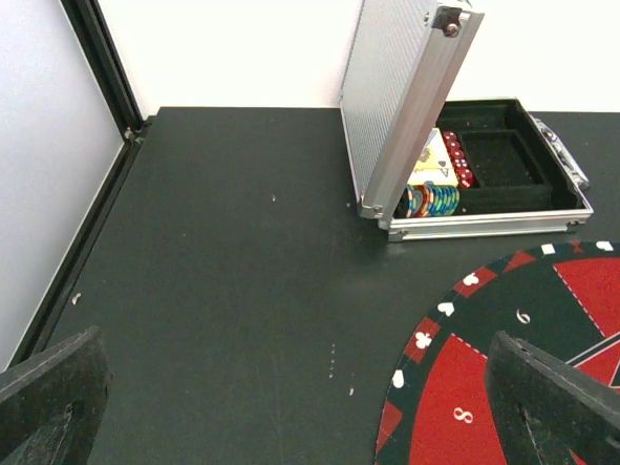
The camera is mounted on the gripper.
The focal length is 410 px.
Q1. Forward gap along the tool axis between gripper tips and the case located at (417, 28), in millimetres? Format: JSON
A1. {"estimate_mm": 241}

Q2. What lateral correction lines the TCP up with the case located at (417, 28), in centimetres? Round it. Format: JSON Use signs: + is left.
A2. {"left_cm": -8}

